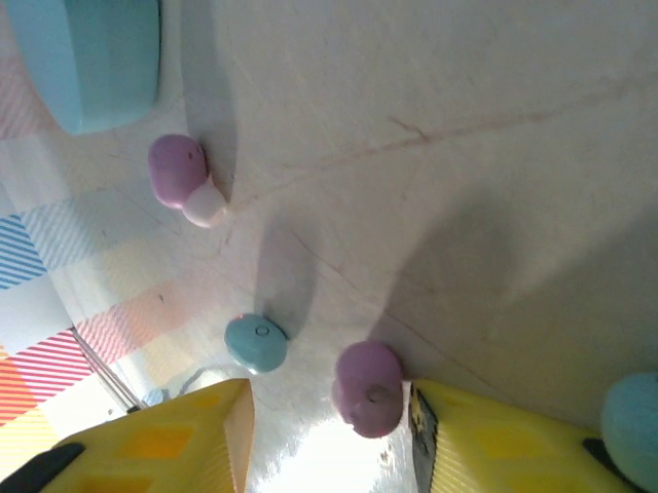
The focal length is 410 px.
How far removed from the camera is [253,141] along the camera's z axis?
0.098 m

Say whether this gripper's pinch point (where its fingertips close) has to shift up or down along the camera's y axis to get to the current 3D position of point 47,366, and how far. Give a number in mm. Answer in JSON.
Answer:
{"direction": "down", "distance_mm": 131}

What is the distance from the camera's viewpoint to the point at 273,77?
3.30 inches

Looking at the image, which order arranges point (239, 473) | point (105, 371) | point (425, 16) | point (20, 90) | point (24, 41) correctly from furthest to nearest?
point (105, 371)
point (20, 90)
point (24, 41)
point (239, 473)
point (425, 16)

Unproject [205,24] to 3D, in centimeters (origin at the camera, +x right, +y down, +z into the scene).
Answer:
(-2.7, -5.2, 9.2)

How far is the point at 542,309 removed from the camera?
0.208 feet

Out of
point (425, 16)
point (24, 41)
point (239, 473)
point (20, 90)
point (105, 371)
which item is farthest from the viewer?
point (105, 371)

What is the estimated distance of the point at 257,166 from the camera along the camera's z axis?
0.101 meters

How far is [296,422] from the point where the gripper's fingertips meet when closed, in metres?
0.064

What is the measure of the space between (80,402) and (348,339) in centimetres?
65.8

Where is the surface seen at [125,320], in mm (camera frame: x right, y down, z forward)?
(-140, 52, 283)

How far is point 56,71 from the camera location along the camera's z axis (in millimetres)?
102

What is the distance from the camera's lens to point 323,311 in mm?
106

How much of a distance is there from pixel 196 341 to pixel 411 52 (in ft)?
0.548

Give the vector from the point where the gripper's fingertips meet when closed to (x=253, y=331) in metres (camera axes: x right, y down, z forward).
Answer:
(-0.023, -0.010, 0.029)

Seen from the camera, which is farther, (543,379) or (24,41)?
(24,41)

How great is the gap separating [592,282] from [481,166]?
2.3cm

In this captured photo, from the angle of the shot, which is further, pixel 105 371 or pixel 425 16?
pixel 105 371

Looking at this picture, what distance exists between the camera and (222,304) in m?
0.151

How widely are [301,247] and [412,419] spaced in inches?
1.85

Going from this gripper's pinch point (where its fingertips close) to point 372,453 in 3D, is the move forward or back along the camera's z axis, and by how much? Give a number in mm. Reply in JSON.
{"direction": "forward", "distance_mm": 26}

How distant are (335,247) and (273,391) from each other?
0.083 meters

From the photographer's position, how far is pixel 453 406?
7.5cm

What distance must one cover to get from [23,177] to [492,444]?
40.2cm

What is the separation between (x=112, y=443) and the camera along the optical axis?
64 mm

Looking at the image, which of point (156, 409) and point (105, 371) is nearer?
point (156, 409)

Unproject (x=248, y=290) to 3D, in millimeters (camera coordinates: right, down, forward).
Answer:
(-25, 14, 132)
